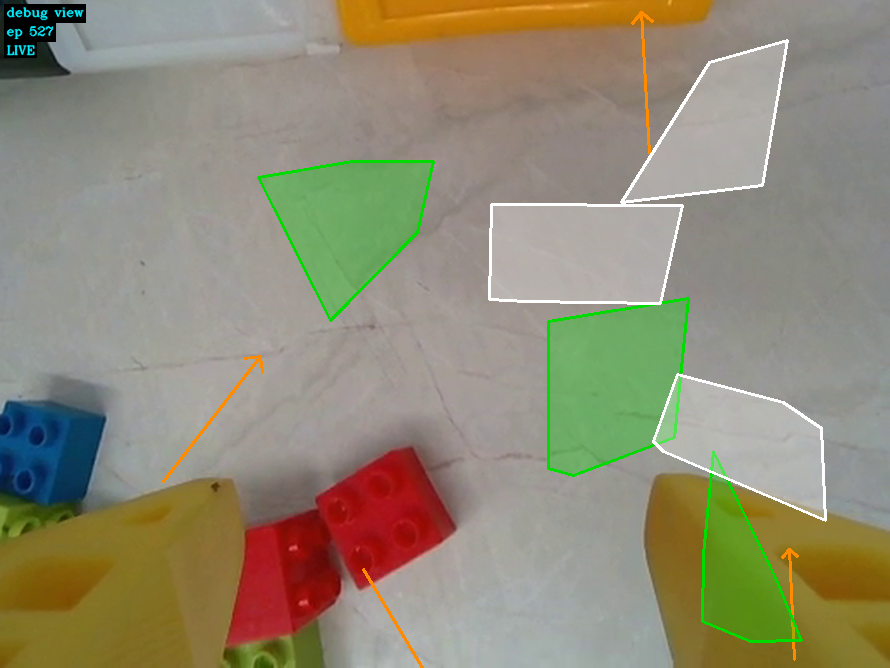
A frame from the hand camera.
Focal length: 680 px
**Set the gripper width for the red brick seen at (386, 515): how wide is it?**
1.4 in

